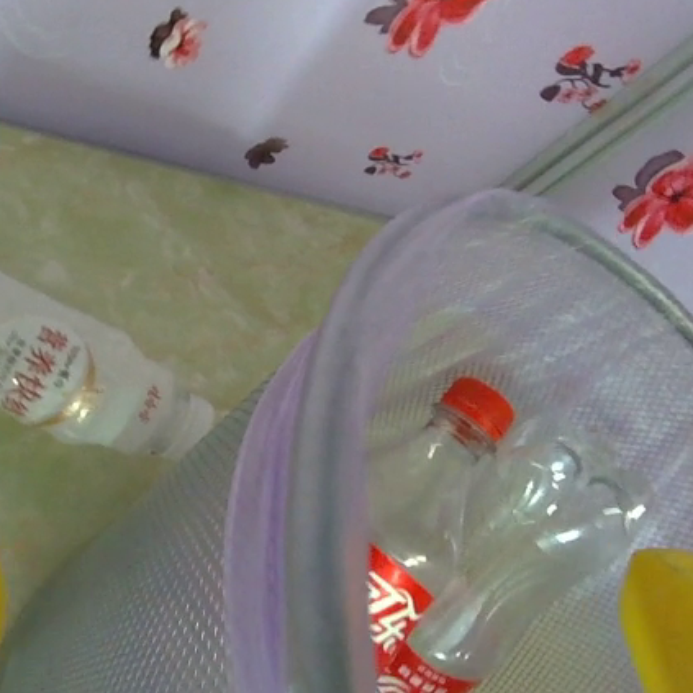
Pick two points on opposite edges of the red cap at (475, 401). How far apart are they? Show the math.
True span ≈ 2.9 cm
Endpoints: (452, 385), (510, 426)
Span in pixels = √((510 - 452)² + (426 - 385)²) = 71 px
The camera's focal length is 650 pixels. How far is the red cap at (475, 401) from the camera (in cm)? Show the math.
Distance from the camera = focal length × true span / span in pixels = 650 × 2.9 / 71 = 26.5 cm
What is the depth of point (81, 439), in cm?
34.2
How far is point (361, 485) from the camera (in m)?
0.103
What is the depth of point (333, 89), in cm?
53.1
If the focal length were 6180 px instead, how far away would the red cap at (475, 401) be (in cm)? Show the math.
Distance from the camera = focal length × true span / span in pixels = 6180 × 2.9 / 71 = 252.4 cm
